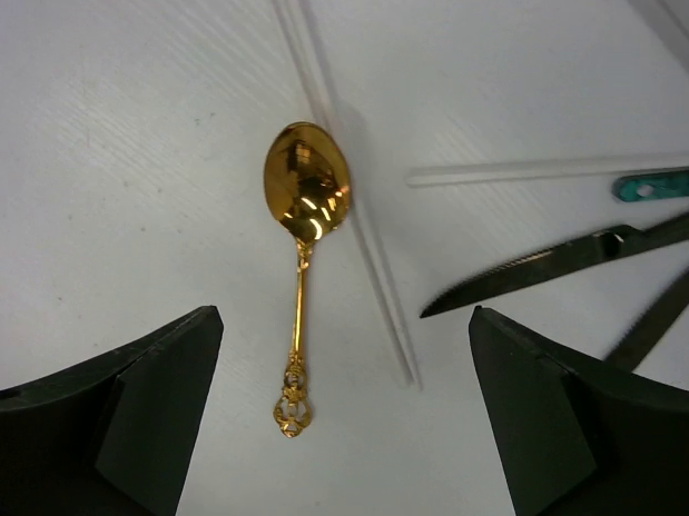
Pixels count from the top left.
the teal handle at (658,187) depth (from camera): 8.6 inches.
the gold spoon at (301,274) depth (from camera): 9.6 inches.
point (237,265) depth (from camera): 9.8 inches.
